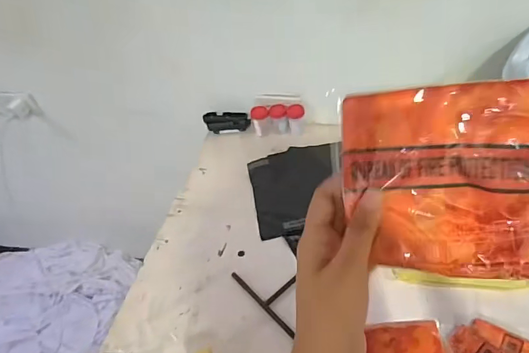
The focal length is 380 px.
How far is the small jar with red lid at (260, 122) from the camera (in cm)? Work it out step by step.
Endpoints: (259, 105), (259, 136)
Physical size ≈ 7.7 cm
Apparent size = 136 - 105 = 31 px
Distance from the camera = focal length * physical size / apparent size = 380 * 7.7 / 31 = 94.4 cm
